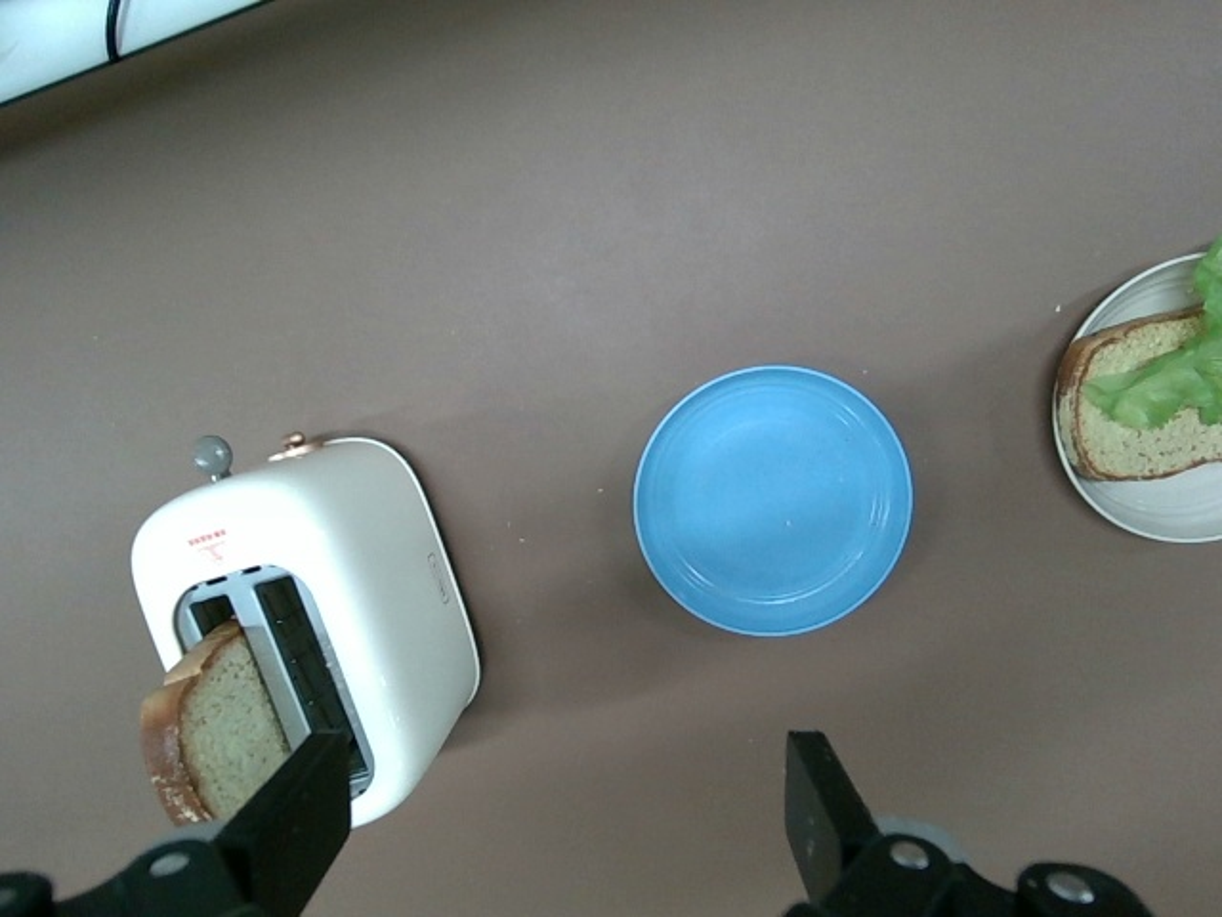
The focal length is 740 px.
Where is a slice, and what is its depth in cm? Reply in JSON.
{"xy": [214, 740], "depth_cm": 38.7}
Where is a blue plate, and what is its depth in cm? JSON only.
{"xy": [774, 478], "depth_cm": 54.6}
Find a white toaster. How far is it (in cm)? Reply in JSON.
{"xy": [316, 549], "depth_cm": 41.6}
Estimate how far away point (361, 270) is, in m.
0.548
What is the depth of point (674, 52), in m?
0.510
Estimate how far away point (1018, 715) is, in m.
0.570
